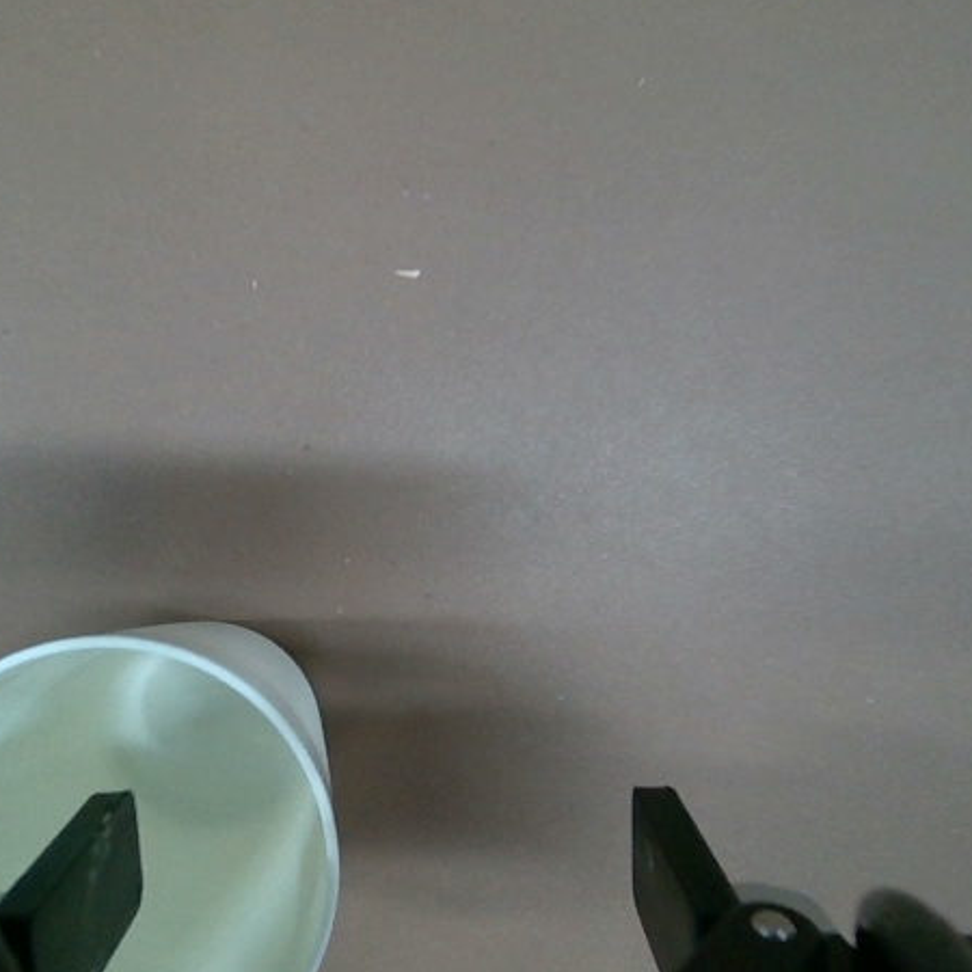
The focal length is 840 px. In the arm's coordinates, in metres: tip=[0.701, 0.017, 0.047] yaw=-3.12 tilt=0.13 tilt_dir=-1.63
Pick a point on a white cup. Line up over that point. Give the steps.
White cup: pixel (191, 718)
Spot straight below the gripper: (393, 735)
Error right in the picture ≈ -0.050 m
Error up in the picture ≈ 0.005 m
Picture right, in the arm's axes = (cos(yaw), sin(yaw)) = (cos(-3.12), sin(-3.12)) = (-1.000, -0.022)
Picture up, in the arm's axes = (-sin(yaw), cos(yaw)) = (0.022, -1.000)
Move = error right × picture right + error up × picture up = -0.050 × (-1.000, -0.022) + 0.005 × (0.022, -1.000) = (0.050, -0.004) m
New position = tip + move = (0.701, 0.017) + (0.050, -0.004) = (0.751, 0.013) m
Distance to move = √(0.050² + (-0.004)²) = 0.050 m
Lined up before moving (within 0.02 m)? 0.050 ≥ 0.02, so no
